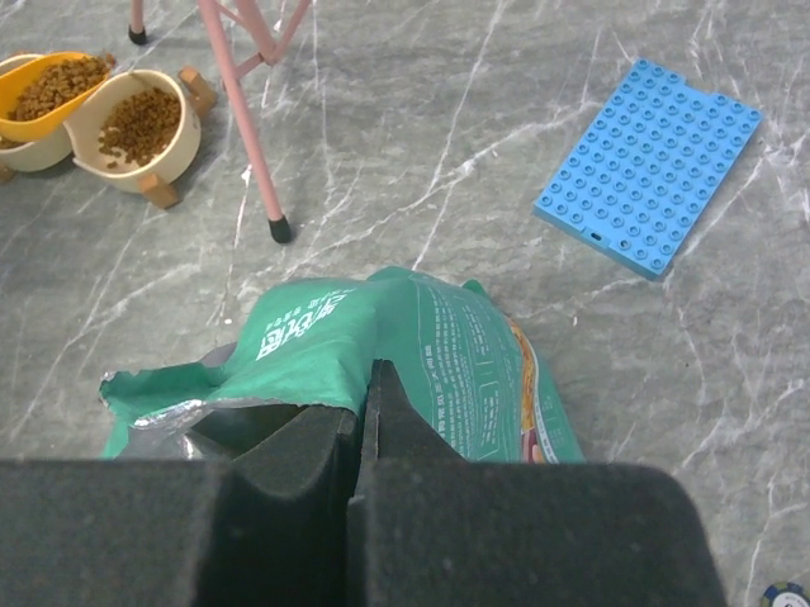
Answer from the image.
- Looking at the picture, what's the actual width of the blue studded plate located at x=628, y=193?
A) 0.126 m B) 0.070 m
- A
- Which is further off, the blue studded plate located at x=628, y=193 or the teal-green printed foil bag?
A) the teal-green printed foil bag B) the blue studded plate
- B
